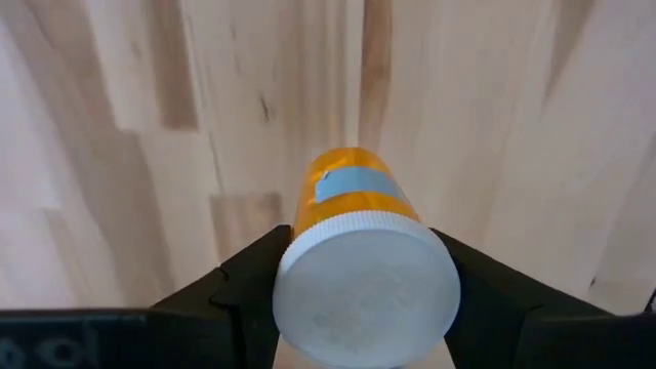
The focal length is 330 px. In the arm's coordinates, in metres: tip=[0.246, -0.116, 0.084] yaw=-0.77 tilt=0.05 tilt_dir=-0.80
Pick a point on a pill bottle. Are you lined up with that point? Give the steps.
Pill bottle: at (354, 185)
Where the gripper would land: (360, 245)
Gap right in the image: about -0.003 m
Gap up in the image: about 0.023 m
Image right, in the arm's axes = (cos(yaw), sin(yaw)) = (cos(-0.77), sin(-0.77)) = (0.718, -0.696)
Image up, in the arm's axes = (-sin(yaw), cos(yaw)) = (0.696, 0.718)
Move = gap right * image right + gap up * image up = -0.003 * (0.718, -0.696) + 0.023 * (0.696, 0.718) = (0.014, 0.019) m
Target = tip + move = (0.246, -0.116) + (0.014, 0.019) = (0.260, -0.097) m
Length of the move = sqrt(0.014^2 + 0.019^2) = 0.024 m
Lined up (within 0.02 m)? 0.024 >= 0.02, so no
